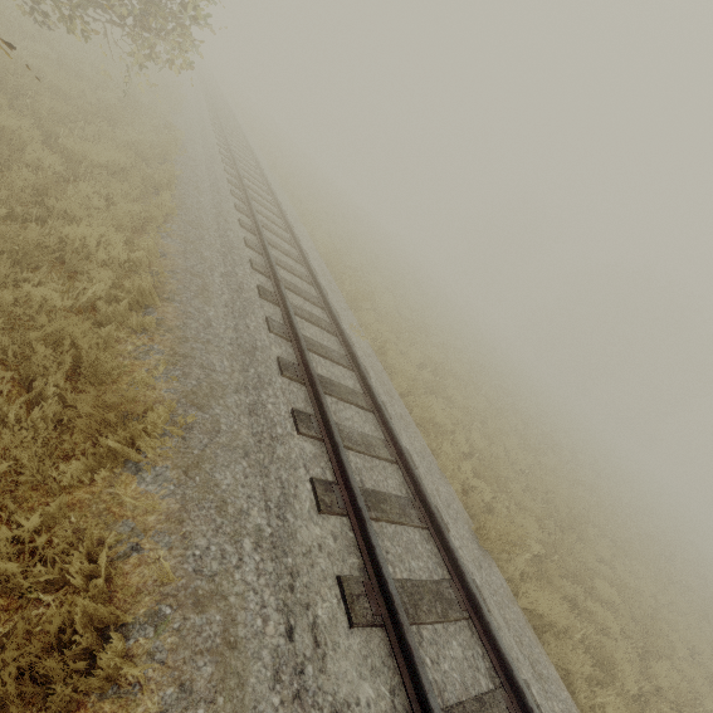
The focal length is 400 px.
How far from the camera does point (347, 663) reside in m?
3.34

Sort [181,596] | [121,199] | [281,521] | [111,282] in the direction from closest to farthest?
[181,596] → [281,521] → [111,282] → [121,199]

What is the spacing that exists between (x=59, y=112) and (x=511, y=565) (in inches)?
496

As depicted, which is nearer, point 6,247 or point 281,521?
point 281,521

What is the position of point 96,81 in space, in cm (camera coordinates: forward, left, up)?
(1088, 733, 776)

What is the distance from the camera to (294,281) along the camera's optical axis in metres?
9.48

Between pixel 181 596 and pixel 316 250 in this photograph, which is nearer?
pixel 181 596

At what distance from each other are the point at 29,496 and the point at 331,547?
2.66 metres

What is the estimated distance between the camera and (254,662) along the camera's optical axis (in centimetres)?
299

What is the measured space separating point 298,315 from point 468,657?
5.83 metres

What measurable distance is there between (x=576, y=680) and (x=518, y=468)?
5919 mm

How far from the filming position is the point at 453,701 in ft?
12.5

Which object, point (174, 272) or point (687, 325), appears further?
point (687, 325)

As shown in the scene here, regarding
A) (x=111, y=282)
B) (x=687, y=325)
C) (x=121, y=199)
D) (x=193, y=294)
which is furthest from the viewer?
(x=687, y=325)

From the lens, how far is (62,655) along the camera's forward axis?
2.39 metres

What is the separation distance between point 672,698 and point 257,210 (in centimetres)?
1428

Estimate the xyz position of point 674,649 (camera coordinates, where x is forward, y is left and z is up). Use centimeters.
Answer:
(995, -752, -691)

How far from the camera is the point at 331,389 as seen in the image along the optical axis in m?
6.55

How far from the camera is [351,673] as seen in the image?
10.8 feet

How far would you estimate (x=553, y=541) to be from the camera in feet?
31.4
